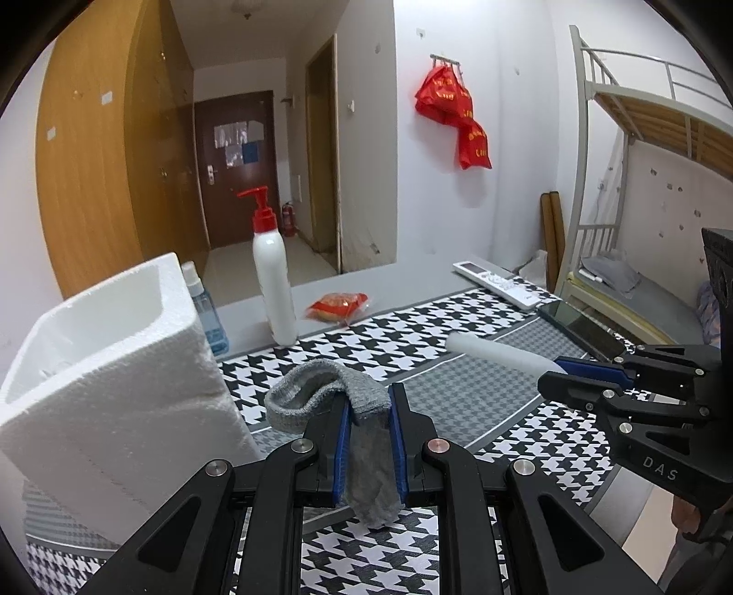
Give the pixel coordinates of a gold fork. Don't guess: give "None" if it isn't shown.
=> None
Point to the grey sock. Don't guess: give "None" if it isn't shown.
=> column 367, row 453
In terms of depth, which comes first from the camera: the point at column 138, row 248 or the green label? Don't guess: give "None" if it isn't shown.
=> None
